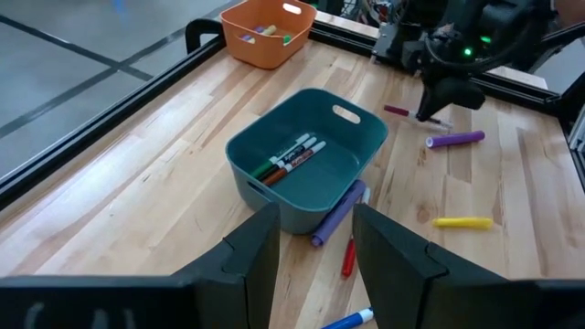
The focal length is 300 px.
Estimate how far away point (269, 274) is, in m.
0.081
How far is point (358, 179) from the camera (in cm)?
42.6
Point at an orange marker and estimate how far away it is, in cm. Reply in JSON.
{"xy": [275, 177], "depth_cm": 41.4}
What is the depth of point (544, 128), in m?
0.604
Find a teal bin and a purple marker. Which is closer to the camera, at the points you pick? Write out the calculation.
Teal bin: at (307, 192), depth ≈ 41.3 cm
Purple marker: at (466, 137), depth ≈ 52.5 cm
Depths: 41.3 < 52.5
Closer to the camera: teal bin
